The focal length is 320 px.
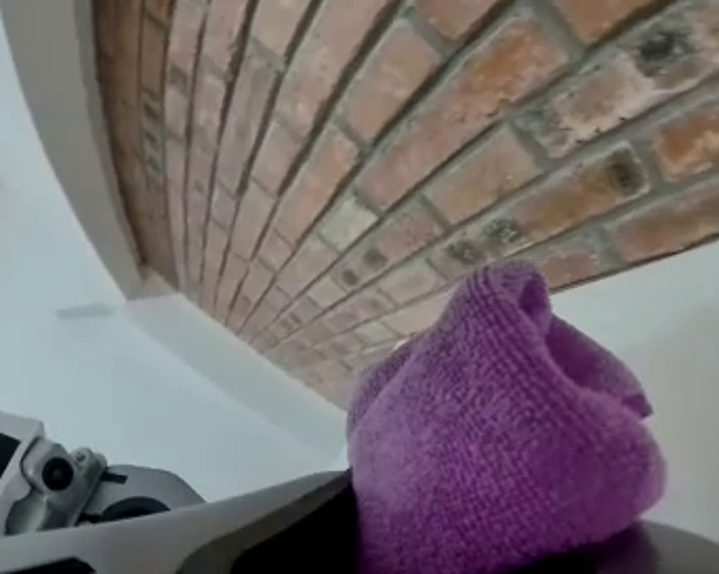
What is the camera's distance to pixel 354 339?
0.664 m

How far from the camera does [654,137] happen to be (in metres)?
0.160

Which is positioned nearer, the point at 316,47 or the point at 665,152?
the point at 665,152

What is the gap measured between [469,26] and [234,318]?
1.006 m

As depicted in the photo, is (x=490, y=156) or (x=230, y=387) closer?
(x=490, y=156)

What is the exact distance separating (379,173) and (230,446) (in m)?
1.173

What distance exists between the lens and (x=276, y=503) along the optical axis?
0.235 ft

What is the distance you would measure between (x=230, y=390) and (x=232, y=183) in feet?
3.056

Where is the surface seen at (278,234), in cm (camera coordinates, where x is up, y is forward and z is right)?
(8.6, 51.0, -13.1)

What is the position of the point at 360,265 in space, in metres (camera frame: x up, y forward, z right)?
(0.031, 0.460, 0.001)

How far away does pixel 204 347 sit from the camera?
1160 millimetres

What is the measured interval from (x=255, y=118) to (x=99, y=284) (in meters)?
0.959

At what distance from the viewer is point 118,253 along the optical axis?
2.745 ft

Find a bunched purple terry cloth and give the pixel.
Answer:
[497, 444]

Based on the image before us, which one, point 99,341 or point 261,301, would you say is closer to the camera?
point 261,301

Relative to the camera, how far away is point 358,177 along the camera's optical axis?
0.342m

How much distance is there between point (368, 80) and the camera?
0.254 metres

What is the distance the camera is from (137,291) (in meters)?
1.104
